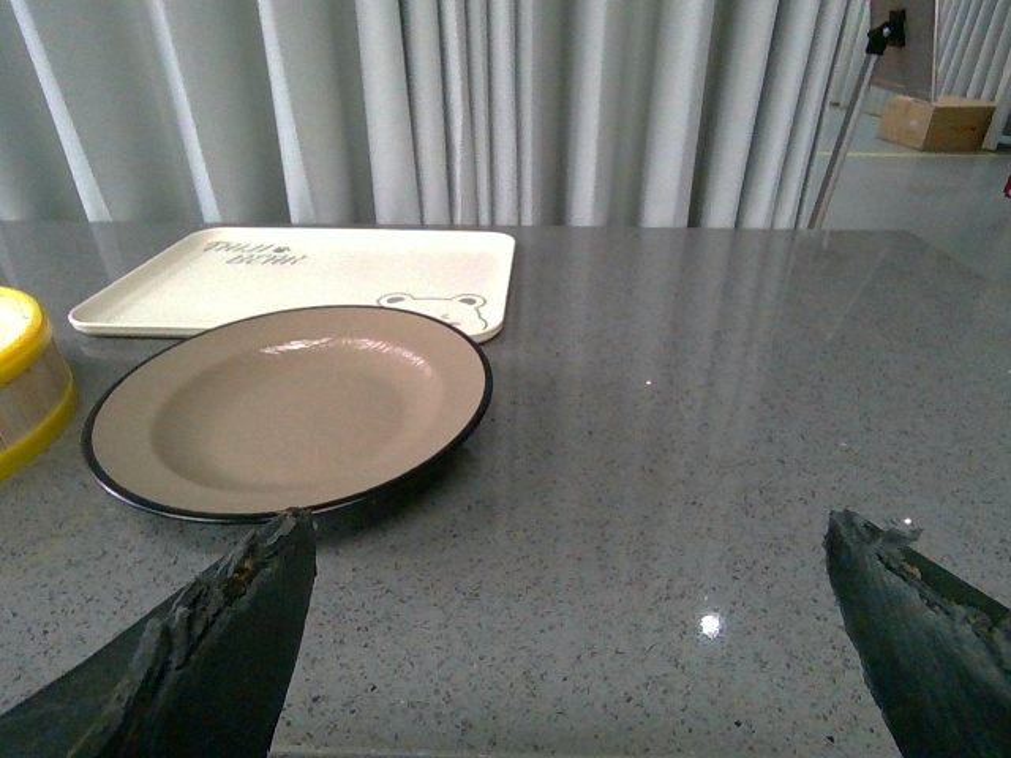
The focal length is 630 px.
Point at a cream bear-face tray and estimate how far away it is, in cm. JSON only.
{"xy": [226, 275], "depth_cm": 64.7}
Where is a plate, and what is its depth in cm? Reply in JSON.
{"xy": [269, 414], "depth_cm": 39.2}
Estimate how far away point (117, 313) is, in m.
0.560
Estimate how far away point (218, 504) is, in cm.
28.9
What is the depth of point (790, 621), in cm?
28.0
